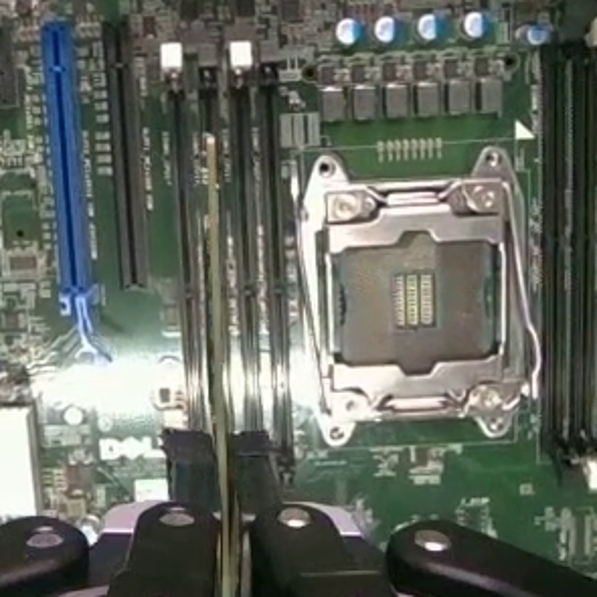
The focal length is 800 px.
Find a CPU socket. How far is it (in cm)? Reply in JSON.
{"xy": [419, 328], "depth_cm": 27.7}
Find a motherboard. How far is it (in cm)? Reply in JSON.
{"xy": [114, 171], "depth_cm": 27.4}
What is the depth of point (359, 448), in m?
0.286
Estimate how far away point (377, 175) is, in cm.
27.2
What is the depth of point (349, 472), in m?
0.287
